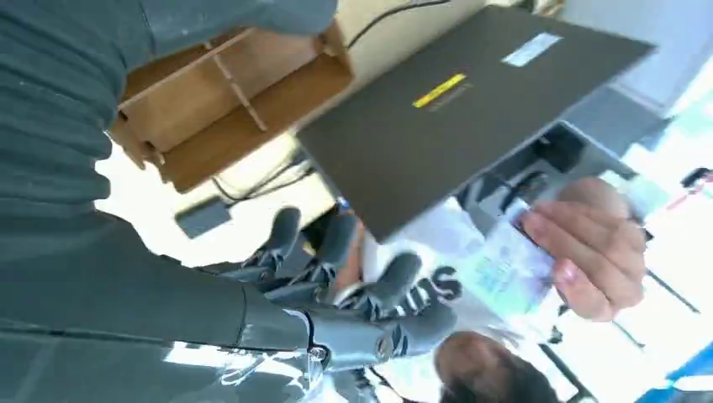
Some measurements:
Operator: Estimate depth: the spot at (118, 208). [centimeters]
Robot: Approx. 45.9 centimeters
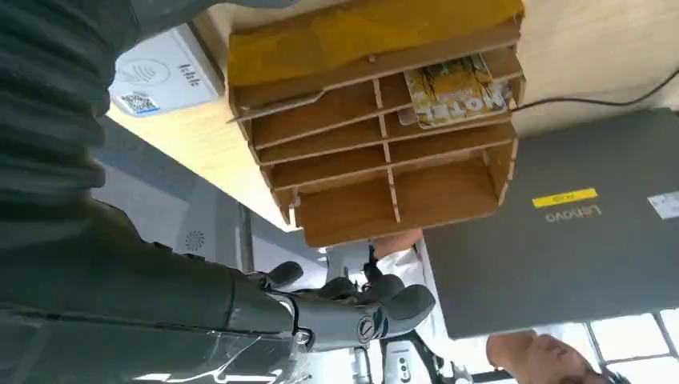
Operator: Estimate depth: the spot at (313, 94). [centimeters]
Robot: Approx. 23.2 centimeters
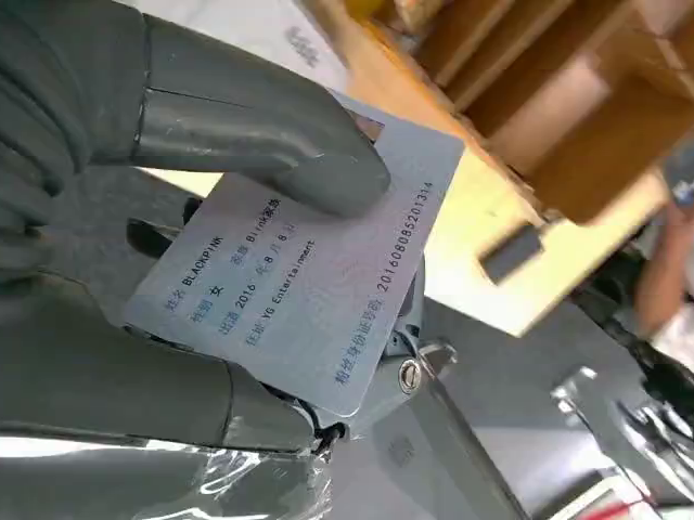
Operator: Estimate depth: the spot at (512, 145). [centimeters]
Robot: Approx. 31.1 centimeters
